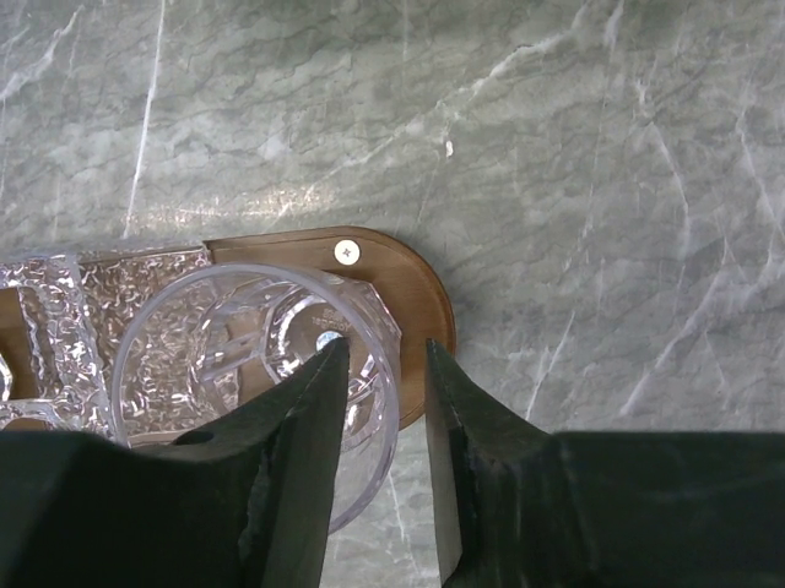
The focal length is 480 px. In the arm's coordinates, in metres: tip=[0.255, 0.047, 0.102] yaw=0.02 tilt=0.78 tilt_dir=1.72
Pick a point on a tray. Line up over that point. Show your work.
Tray: pixel (411, 288)
Where the gripper would land: (410, 316)
Offset right in the picture: about 0.000 m
Offset up in the picture: about 0.013 m
Picture right, in the arm's axes = (cos(yaw), sin(yaw)) = (cos(0.02), sin(0.02)) = (1.000, 0.020)
Picture up, in the arm's axes = (-sin(yaw), cos(yaw)) = (-0.020, 1.000)
Move = offset right * picture right + offset up * picture up = 0.000 * (1.000, 0.020) + 0.013 * (-0.020, 1.000) = (0.000, 0.013) m
Goal = tip + move = (0.255, 0.047) + (0.000, 0.013) = (0.255, 0.060) m
Distance to move = sqrt(0.000^2 + 0.013^2) = 0.013 m
Already lined up (within 0.02 m)? 0.013 < 0.02, so yes
